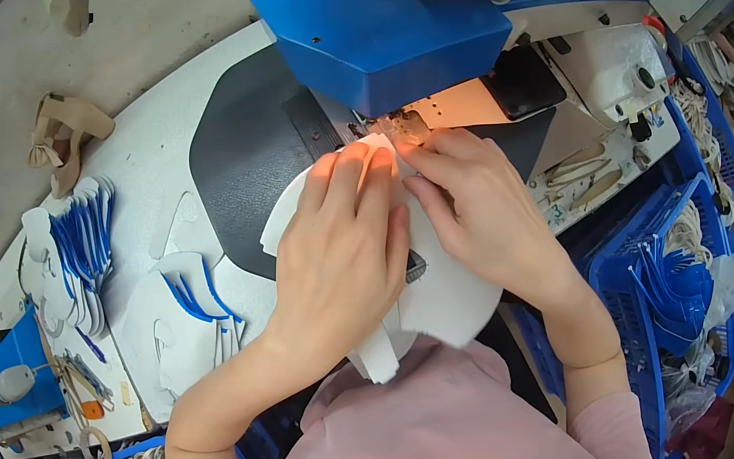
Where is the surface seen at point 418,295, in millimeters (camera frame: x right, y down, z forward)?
(38, 47, 230)

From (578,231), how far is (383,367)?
0.850 meters

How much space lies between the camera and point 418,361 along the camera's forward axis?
401 mm

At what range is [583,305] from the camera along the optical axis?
198mm

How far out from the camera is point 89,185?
40.2 centimetres

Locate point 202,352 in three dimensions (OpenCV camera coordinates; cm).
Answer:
(-21.5, 16.1, 36.3)

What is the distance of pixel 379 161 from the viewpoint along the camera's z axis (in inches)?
8.63

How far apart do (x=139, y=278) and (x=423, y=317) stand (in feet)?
1.382

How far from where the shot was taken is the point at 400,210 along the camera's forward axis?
21.6cm

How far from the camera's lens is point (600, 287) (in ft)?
1.680

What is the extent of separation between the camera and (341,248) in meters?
0.179

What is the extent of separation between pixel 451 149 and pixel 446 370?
270 mm

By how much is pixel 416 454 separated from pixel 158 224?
459 millimetres

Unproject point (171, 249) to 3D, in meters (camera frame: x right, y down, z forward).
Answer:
(-0.284, 0.024, 0.410)

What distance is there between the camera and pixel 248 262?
225 mm

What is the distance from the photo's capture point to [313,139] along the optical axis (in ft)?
0.782
